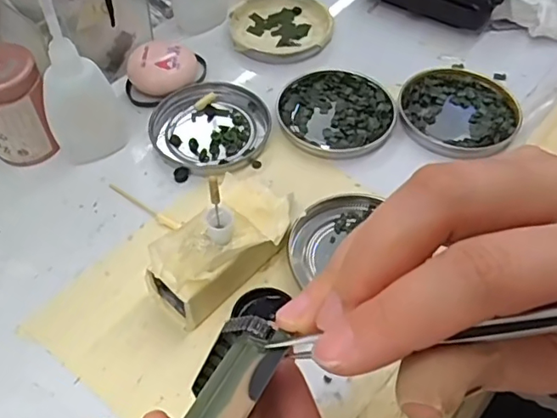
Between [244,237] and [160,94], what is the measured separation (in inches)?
6.10

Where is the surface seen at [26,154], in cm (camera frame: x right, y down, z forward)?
(-16.2, -3.5, 35.1)

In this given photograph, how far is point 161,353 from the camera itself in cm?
28.5

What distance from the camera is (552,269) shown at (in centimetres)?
13.1

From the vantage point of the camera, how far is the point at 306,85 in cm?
40.3

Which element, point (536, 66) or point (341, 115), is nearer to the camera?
point (341, 115)

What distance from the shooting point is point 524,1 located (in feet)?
1.449

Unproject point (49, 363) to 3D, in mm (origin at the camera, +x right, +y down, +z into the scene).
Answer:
(-116, 78, 279)

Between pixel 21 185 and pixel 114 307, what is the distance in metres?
0.113

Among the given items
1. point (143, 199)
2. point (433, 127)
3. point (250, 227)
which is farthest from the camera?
point (433, 127)

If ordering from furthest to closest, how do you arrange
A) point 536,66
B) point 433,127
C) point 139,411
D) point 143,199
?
point 536,66 > point 433,127 > point 143,199 > point 139,411

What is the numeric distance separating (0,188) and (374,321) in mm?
293

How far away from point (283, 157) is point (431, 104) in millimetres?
117

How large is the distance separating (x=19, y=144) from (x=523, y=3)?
14.99 inches

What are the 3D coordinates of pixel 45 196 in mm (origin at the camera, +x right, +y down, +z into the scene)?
(-145, -8, 342)

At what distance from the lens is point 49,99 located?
0.322 m

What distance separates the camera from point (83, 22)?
1.186 feet

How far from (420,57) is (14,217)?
0.319m

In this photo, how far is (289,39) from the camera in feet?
1.451

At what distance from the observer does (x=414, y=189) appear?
141 millimetres

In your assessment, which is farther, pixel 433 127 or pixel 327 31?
pixel 327 31

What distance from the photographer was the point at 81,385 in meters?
0.273

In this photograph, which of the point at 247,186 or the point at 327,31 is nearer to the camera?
the point at 247,186
